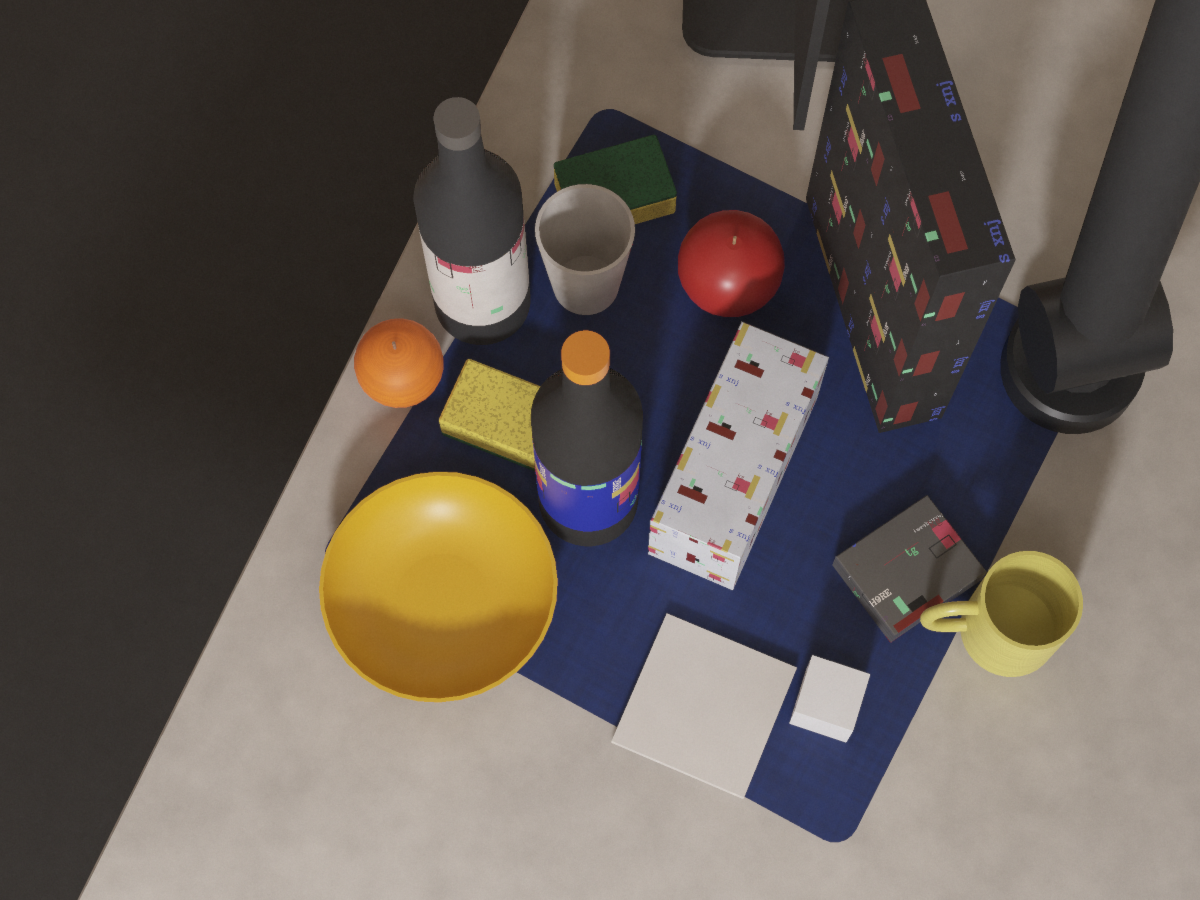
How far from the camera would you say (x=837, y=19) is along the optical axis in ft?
5.500

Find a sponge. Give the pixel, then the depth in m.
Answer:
[491, 413], 1.540 m

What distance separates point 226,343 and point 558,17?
0.826 meters

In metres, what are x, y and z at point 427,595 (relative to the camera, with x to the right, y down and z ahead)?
(-0.129, 0.109, 1.523)

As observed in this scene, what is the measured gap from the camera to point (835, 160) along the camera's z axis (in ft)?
4.911

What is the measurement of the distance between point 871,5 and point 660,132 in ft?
1.089

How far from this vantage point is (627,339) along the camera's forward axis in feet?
5.230

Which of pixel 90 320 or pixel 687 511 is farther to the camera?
pixel 90 320

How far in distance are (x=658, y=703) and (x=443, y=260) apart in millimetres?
358

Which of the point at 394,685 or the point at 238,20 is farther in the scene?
the point at 238,20

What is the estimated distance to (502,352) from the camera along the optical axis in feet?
5.219

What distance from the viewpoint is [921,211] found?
1301mm

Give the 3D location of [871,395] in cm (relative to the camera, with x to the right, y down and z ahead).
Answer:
(20.8, -4.2, 156.2)

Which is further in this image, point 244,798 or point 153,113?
point 153,113

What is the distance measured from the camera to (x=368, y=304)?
7.833 feet

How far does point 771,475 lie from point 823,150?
0.837 ft

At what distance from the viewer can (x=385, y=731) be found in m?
1.496

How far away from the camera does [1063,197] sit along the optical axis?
163.5 centimetres
